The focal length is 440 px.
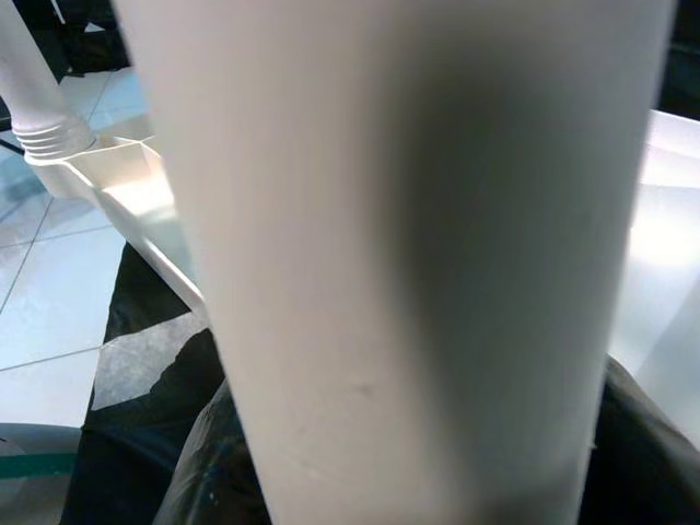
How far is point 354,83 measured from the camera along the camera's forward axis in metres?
0.04

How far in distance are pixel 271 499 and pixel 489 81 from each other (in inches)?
2.33

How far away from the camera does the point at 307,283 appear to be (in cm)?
4.8

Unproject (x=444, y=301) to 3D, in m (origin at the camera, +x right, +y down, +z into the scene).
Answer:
(0.010, 0.005, 0.046)

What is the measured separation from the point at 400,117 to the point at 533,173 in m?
0.01

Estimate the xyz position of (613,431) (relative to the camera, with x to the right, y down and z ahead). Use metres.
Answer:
(0.037, 0.025, 0.062)

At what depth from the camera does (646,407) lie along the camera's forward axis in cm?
6.3

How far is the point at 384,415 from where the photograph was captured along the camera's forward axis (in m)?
0.05

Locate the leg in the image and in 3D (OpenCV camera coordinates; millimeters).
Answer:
[405, 252], at (5, -1, 44)

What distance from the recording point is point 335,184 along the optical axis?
0.141ft

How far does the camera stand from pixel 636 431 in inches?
2.40

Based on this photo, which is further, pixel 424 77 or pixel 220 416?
pixel 220 416

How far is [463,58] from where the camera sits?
0.04 m

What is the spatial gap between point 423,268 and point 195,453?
0.04 metres

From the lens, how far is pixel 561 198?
4.6cm

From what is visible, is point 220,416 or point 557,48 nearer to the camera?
point 557,48
